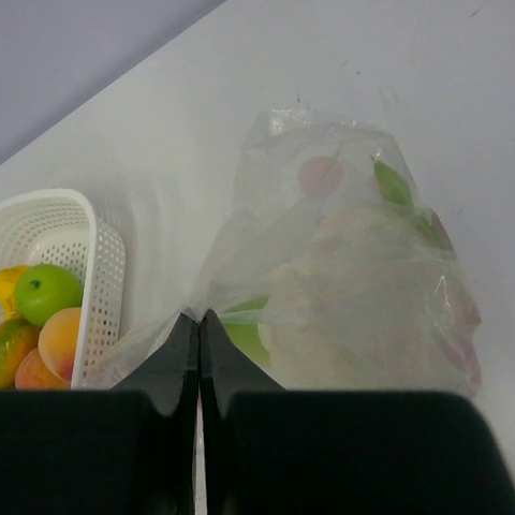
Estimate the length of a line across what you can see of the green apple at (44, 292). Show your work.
Physical size: about 7.8 cm
Opposite edges: (17, 307), (75, 276)
Size in the image = sqrt((75 - 17)^2 + (307 - 276)^2) = 66 px
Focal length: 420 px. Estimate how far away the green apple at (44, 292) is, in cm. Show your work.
Distance = focal length * physical size / size in the image = 420 * 7.8 / 66 = 49.6 cm
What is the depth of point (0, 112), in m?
0.660
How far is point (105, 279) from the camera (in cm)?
48.0
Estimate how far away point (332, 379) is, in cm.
31.2
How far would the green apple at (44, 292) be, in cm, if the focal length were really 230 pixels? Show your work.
Distance = focal length * physical size / size in the image = 230 * 7.8 / 66 = 27.2 cm
